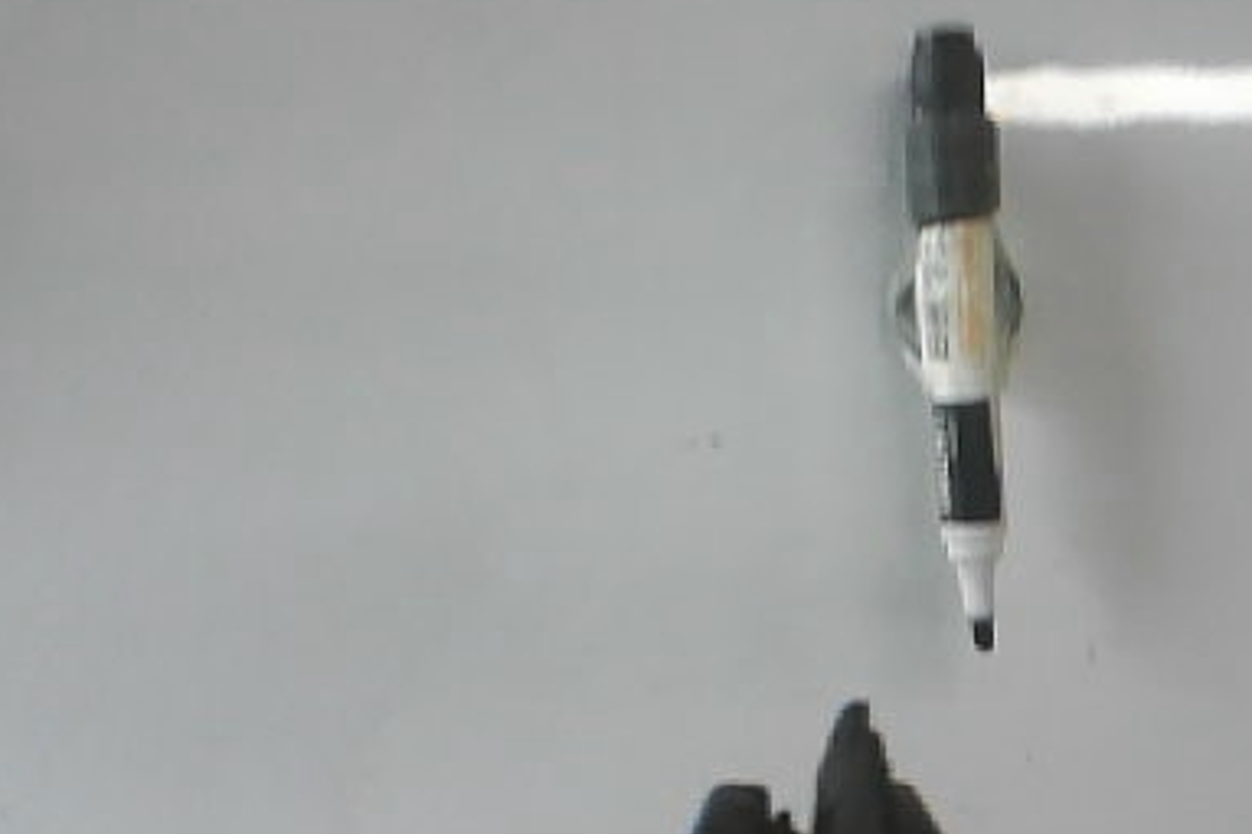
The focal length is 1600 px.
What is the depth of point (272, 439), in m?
0.375
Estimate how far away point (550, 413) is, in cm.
37.2
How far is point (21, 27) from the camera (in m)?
0.359
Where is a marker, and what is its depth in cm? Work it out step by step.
Location: (965, 292)
Edges: (959, 27), (959, 587)
Span in the image = 587 − 27 = 560 px
Physical span ≈ 11.9 cm
Depth = focal length × physical span ÷ span in the image = 1600 × 11.9 ÷ 560 = 34.0 cm
